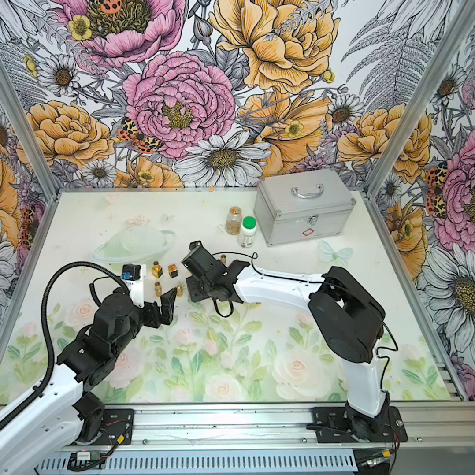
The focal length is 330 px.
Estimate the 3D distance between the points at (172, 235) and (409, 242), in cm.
76.4
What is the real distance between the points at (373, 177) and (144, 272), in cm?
94.6
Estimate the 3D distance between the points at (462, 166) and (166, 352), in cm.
89.4
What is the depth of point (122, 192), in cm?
126.8
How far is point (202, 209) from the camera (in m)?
1.182
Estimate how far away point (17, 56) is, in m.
0.901
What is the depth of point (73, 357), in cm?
59.0
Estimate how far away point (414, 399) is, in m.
0.802
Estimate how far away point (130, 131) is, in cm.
108.9
